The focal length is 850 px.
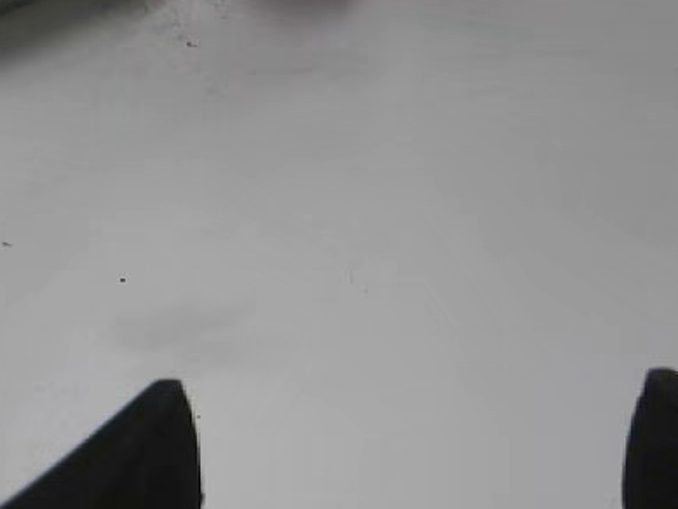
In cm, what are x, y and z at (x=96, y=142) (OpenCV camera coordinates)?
(-10.7, -5.0, 39.9)

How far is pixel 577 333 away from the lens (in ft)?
1.115

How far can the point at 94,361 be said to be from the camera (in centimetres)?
34.1

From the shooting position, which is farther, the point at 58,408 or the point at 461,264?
the point at 461,264

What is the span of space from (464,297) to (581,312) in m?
0.049

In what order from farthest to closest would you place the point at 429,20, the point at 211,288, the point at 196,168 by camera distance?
the point at 429,20
the point at 196,168
the point at 211,288

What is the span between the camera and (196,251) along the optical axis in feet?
1.202

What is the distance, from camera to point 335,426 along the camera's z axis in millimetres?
324

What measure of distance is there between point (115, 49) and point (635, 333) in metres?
0.277

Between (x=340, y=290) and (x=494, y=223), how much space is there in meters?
0.074

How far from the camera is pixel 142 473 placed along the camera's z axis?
0.324 ft

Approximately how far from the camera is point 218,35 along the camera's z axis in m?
0.432

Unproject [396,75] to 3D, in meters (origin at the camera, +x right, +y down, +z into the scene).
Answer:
(0.028, -0.087, 0.416)

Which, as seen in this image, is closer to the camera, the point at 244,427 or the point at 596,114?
the point at 244,427

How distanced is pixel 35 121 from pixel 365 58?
15.4 cm

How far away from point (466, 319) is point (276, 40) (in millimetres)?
177

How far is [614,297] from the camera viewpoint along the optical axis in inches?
13.71

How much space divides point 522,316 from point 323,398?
8.7 cm

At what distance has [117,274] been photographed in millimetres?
361

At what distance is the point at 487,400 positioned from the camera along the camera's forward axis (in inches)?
12.86

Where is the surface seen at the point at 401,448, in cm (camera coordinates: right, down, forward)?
(2.3, 7.3, 31.8)

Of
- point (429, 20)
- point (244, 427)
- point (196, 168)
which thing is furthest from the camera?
point (429, 20)

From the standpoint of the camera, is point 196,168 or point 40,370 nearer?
point 40,370
